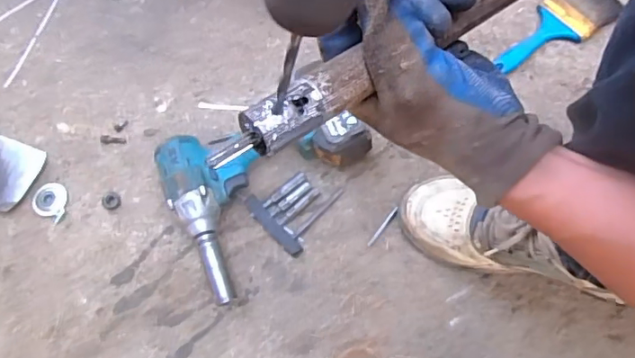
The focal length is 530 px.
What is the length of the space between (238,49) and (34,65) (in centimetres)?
29.6

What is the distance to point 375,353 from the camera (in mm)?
568

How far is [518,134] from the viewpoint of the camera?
0.903 ft

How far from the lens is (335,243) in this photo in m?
0.615

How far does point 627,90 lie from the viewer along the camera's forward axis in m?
0.226

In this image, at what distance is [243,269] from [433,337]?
0.739 ft

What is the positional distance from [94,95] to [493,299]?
57.2cm

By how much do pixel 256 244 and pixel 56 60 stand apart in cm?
40.6

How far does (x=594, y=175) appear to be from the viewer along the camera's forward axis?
0.274 metres

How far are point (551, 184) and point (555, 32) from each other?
18.59 inches

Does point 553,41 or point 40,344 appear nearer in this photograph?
point 40,344

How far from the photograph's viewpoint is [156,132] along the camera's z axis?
27.22 inches

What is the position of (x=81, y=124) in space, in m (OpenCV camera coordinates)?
(-0.314, -0.072, 0.701)

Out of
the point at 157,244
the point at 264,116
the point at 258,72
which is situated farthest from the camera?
the point at 258,72

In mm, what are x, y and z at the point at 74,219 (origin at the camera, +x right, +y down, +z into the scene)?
(-299, 49, 648)

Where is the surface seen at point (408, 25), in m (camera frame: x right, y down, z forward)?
(0.044, -0.074, 0.254)

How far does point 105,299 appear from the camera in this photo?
0.610 m

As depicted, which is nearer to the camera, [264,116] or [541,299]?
[264,116]

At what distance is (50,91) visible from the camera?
0.729 meters

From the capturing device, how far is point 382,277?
23.51 inches

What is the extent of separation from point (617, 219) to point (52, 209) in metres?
0.614

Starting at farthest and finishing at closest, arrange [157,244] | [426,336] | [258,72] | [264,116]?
1. [258,72]
2. [157,244]
3. [426,336]
4. [264,116]

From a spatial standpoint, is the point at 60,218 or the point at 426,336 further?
the point at 60,218
